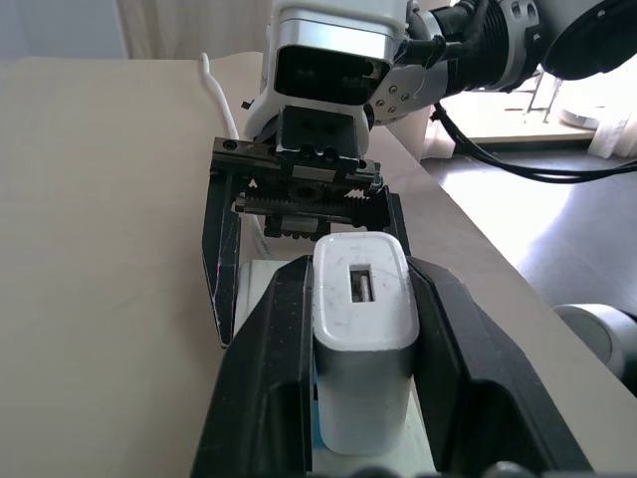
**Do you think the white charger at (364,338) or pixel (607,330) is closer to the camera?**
white charger at (364,338)

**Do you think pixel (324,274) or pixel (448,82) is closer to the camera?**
pixel (324,274)

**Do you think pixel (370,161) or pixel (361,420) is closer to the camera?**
pixel (361,420)

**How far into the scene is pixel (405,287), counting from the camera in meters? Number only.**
0.09

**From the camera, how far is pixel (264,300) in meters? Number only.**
0.08

